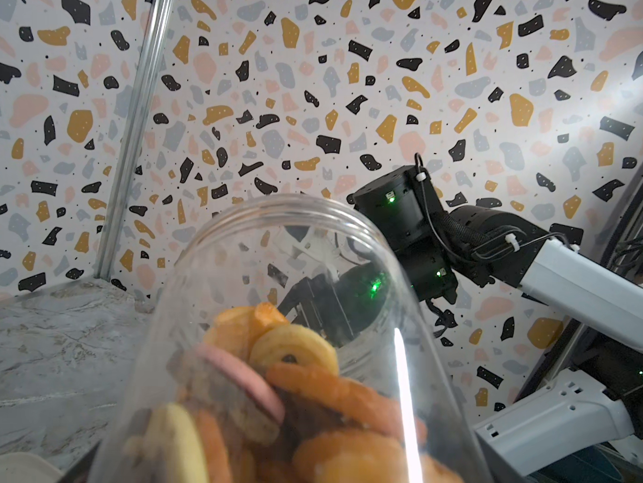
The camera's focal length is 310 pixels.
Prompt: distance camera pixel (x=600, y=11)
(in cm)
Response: 62 centimetres.

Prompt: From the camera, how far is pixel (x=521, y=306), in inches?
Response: Somewhere near 26 inches.

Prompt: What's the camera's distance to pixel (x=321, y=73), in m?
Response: Close to 0.68 metres.

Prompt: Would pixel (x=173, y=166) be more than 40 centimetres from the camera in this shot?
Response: yes

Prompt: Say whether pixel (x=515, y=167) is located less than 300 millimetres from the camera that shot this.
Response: no

